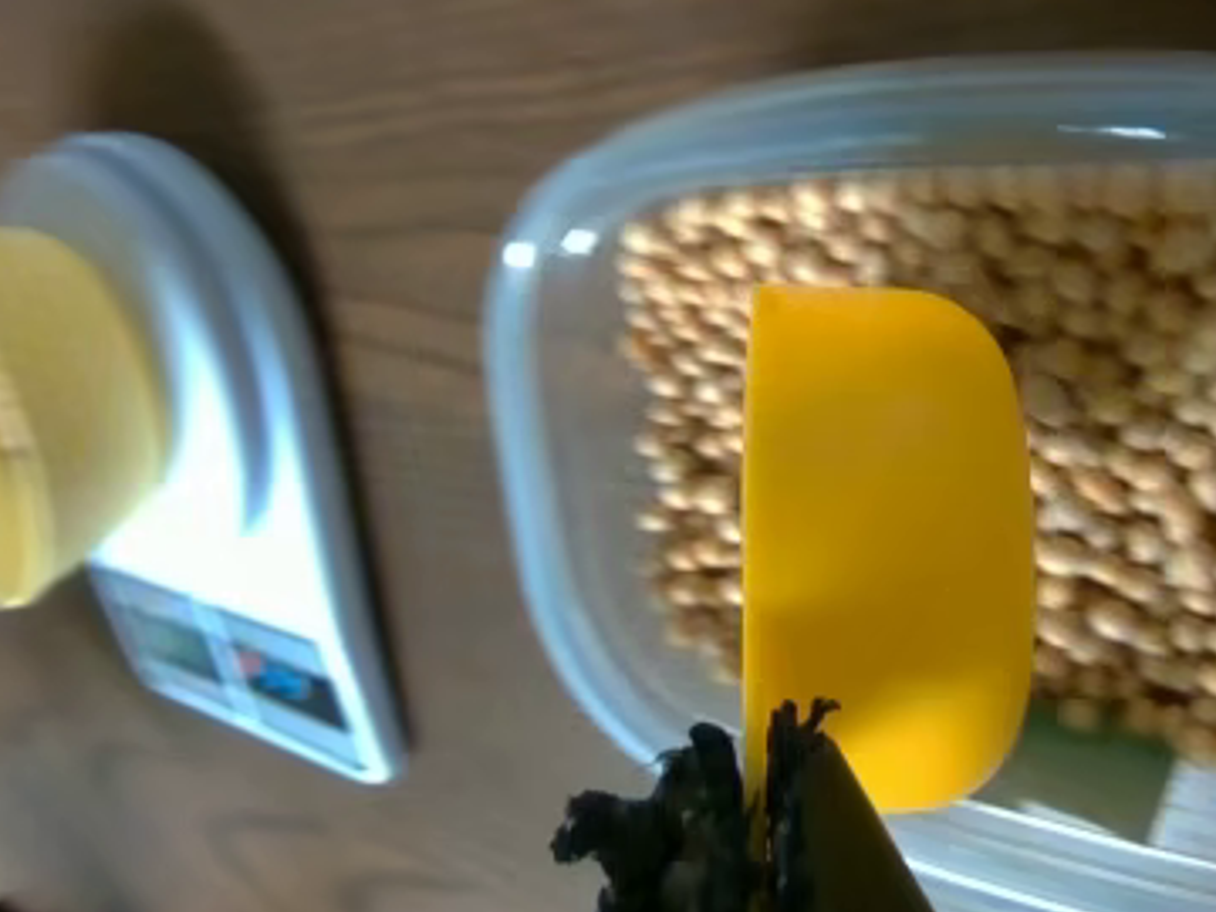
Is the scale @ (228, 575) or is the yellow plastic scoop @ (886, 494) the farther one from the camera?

The scale.

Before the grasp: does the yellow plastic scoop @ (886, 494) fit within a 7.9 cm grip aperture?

Yes.

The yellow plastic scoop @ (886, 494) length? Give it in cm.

5.8 cm.

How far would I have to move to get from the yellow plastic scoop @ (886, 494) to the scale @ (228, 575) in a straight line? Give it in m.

0.318 m.

